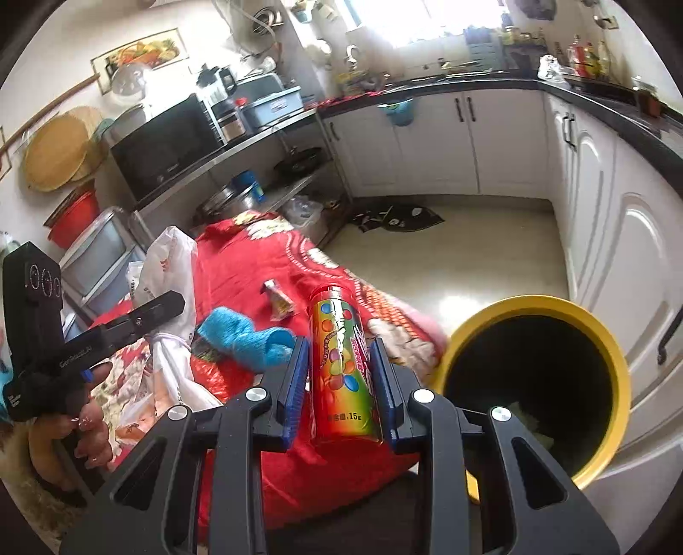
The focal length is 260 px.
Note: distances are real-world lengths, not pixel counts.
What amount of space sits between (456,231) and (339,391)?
1.350 metres

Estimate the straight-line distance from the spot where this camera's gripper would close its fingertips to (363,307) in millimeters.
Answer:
178

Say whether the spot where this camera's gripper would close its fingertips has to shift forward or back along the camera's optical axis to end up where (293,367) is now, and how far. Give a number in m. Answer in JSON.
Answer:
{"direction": "back", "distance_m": 0.034}

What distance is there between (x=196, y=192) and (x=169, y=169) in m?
0.505

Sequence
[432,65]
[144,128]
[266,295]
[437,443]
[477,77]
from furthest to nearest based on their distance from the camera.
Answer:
[432,65] > [477,77] > [144,128] > [266,295] > [437,443]

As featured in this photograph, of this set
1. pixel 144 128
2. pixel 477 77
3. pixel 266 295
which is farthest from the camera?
pixel 477 77

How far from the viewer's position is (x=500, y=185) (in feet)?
3.759

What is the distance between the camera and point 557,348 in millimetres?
274

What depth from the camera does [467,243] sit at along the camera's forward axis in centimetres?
116.7

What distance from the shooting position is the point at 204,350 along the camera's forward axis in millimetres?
329

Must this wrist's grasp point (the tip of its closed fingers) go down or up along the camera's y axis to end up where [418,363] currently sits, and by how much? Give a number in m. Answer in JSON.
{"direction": "down", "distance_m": 0.047}

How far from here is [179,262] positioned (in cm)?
17.1

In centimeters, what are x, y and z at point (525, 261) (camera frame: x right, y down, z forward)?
(82.3, -8.6, 94.3)

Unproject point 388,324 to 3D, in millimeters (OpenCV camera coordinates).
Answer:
(54, 48, 283)

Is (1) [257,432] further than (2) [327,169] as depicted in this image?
No

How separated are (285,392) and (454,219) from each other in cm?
147.2

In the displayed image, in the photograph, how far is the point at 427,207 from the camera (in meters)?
1.506

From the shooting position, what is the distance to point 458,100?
941mm

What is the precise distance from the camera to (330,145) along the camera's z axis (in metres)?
1.487

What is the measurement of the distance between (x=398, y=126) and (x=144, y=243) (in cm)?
134.4

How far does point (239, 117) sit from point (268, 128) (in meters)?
0.179

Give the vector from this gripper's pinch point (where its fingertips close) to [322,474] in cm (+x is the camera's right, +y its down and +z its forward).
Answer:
(-1.7, 14.5, 6.5)

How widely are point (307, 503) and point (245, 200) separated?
1.153 m

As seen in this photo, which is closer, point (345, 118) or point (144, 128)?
point (144, 128)

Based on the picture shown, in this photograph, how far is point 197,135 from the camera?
76.2 cm

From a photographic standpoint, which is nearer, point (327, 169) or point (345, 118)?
point (345, 118)

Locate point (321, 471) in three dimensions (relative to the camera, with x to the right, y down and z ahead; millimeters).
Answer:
(-17, 178, 195)
